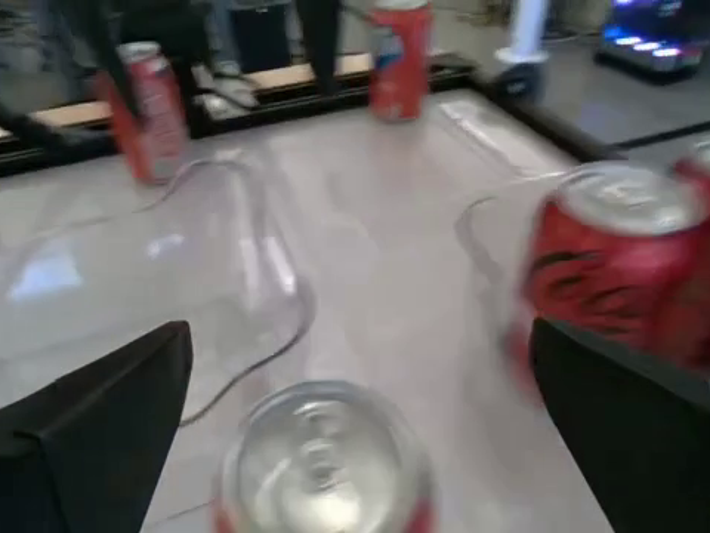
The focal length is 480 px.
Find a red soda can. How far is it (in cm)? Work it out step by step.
Pixel: (395, 73)
Opposite edges: (374, 59), (427, 61)
Size in the image = √((427 - 374)² + (61 - 59)²) = 53 px
Actual size ≈ 5.9 cm
Distance from the camera = focal length × actual size / size in the image = 480 × 5.9 / 53 = 53.4 cm
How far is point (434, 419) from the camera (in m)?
0.281
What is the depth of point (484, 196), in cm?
45.1
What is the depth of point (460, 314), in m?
0.342
